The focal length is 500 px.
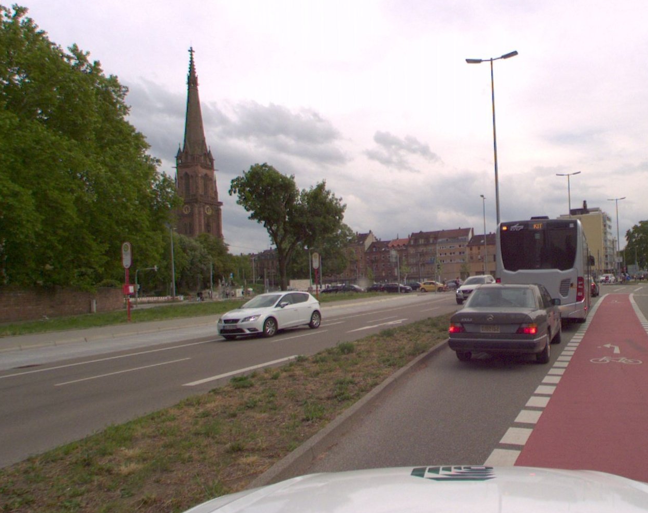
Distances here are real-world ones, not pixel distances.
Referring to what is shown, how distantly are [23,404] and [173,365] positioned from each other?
3.23 metres

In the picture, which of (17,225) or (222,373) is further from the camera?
(17,225)

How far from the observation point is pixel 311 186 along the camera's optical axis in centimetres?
4383

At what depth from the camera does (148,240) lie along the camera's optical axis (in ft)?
159

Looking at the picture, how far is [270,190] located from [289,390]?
120 feet

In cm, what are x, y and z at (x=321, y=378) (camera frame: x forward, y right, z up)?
(764, 3, -179)

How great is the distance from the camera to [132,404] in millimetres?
7485

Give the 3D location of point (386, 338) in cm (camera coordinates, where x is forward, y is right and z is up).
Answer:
(1243, 162, -203)

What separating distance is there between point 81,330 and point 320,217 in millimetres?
22794

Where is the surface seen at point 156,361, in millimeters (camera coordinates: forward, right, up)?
(12978, -3695, -2455)

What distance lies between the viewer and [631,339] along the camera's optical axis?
1054 centimetres

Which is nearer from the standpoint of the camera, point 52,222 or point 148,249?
point 52,222

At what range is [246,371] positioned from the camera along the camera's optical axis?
970cm

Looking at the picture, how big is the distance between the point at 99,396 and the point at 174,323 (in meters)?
15.9

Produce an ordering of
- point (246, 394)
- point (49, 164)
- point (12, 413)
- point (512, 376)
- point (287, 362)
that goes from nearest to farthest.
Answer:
point (246, 394), point (512, 376), point (12, 413), point (287, 362), point (49, 164)

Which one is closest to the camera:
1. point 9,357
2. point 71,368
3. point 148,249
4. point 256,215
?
point 71,368

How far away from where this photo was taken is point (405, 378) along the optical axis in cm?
752

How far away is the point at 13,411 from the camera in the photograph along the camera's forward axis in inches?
322

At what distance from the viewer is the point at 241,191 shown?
141ft

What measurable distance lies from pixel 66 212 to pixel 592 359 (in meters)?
31.1

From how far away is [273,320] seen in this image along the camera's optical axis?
1733 centimetres

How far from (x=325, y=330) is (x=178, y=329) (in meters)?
7.84

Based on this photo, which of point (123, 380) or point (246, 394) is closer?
point (246, 394)
